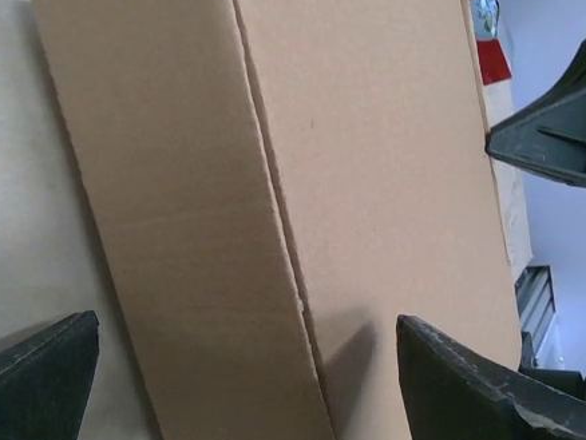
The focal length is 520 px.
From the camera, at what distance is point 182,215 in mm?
133

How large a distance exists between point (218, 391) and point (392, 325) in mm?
59

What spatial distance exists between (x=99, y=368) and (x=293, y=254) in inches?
3.27

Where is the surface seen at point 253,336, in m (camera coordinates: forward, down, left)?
(0.132, 0.030, 0.010)

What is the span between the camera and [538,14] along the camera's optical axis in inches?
27.64

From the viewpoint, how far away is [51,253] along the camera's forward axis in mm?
153

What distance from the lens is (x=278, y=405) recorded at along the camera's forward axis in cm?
13.4

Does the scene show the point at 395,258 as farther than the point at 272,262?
Yes

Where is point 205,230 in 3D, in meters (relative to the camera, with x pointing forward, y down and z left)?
(0.131, 0.003, 0.022)

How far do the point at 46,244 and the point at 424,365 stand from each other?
0.112m

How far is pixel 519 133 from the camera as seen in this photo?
32.6cm

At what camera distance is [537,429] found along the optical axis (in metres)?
0.072

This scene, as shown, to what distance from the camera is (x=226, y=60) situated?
0.115 m

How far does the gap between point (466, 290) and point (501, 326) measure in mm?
80

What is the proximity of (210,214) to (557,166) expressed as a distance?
280mm

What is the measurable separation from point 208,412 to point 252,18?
107mm

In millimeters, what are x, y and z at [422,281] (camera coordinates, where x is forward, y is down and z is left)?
(197, 23, -48)

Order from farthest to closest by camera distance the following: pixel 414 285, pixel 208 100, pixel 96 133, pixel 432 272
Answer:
pixel 432 272
pixel 414 285
pixel 96 133
pixel 208 100

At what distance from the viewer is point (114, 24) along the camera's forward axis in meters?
0.127

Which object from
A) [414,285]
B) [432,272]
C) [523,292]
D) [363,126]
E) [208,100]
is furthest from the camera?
[523,292]

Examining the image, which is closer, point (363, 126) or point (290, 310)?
point (290, 310)

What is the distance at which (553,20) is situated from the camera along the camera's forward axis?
2.279ft

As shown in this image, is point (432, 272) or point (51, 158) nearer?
point (51, 158)
